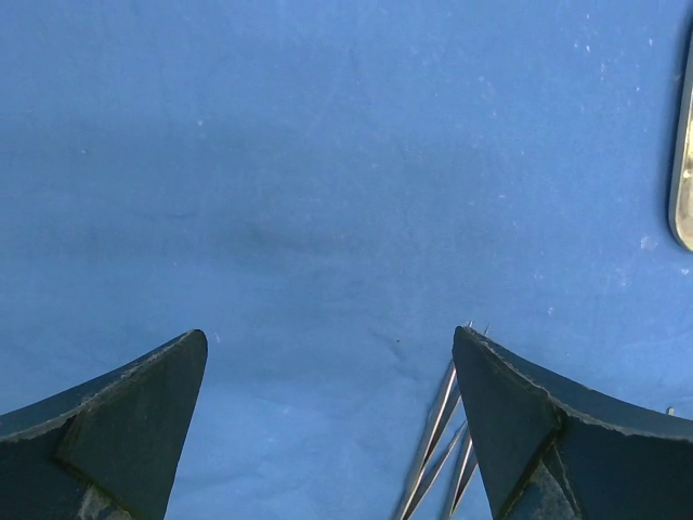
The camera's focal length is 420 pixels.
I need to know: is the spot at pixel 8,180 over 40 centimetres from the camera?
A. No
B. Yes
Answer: A
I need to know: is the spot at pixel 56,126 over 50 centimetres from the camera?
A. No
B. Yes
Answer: A
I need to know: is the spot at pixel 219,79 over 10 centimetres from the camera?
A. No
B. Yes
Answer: B
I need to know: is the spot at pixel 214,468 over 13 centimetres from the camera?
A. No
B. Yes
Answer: B
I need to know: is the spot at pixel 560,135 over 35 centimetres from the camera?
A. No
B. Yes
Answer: A
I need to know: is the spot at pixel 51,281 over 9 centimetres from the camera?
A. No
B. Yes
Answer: B
